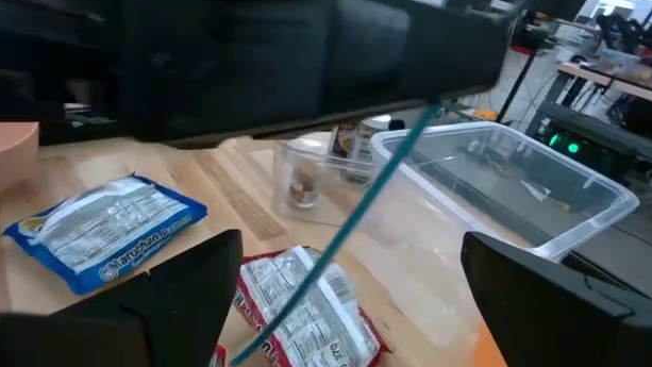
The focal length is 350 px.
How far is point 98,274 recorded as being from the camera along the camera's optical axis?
0.298 meters

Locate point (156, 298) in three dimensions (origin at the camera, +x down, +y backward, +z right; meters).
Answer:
(0.021, -0.063, -0.031)

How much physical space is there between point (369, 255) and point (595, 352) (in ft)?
1.203

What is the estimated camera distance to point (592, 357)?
0.206 ft

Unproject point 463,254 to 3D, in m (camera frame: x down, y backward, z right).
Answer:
(0.022, -0.109, 0.043)

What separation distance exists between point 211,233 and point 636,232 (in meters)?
3.055

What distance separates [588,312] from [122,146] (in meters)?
0.565

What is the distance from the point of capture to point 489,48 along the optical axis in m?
0.080

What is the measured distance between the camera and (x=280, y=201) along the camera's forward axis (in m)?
0.456

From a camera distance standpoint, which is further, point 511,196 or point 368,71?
point 511,196

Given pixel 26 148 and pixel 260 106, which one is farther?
pixel 26 148

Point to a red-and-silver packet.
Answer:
[302,306]

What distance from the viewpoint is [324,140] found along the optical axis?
2.100 ft

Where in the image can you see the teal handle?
[374,195]

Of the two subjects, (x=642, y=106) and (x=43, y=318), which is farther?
(x=642, y=106)

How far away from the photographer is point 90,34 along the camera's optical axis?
0.257 feet

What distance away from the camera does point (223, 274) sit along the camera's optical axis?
0.091 metres

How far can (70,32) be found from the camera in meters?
0.076

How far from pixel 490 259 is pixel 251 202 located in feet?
1.293
